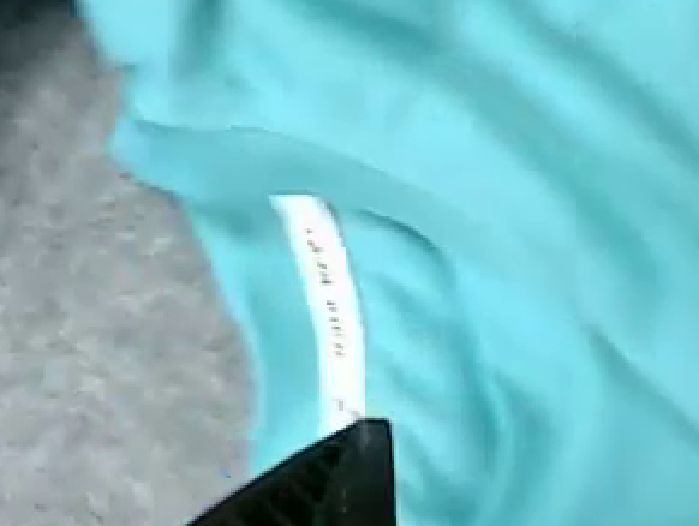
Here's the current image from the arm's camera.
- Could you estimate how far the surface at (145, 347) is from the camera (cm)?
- 23.3 cm.
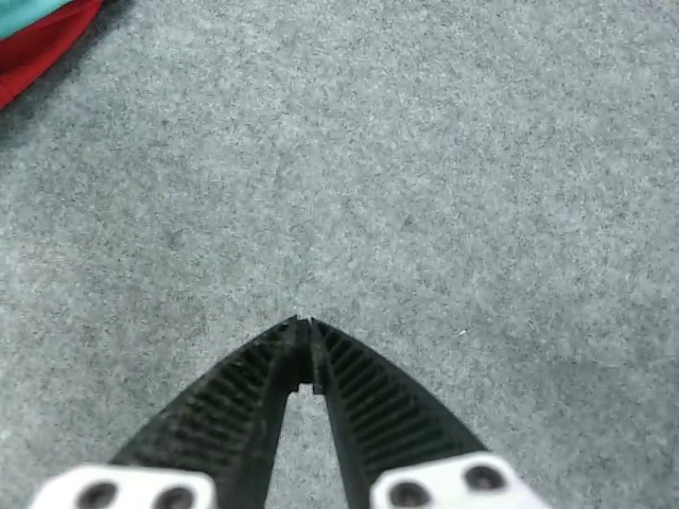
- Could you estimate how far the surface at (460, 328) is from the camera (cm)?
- 24.5 cm.
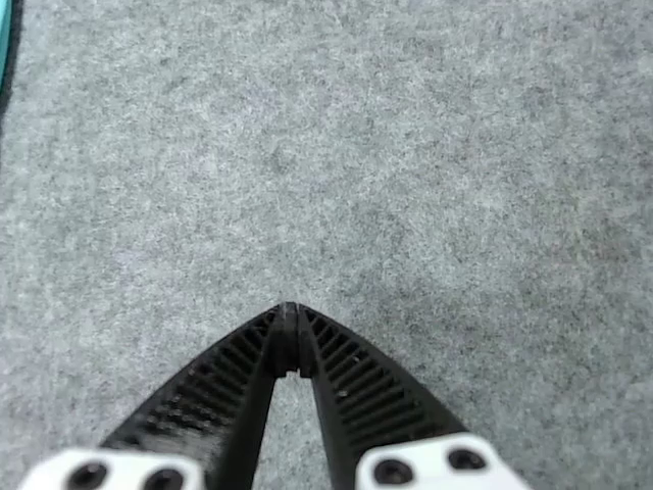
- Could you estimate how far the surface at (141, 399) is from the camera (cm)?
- 16.0 cm.
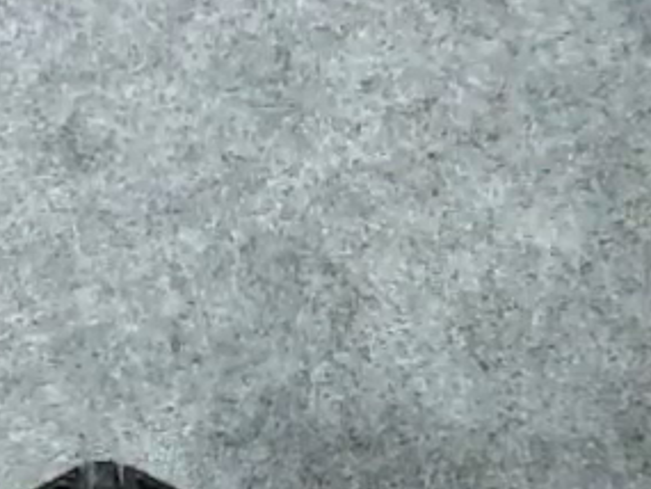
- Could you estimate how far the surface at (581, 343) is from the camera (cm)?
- 16.1 cm.
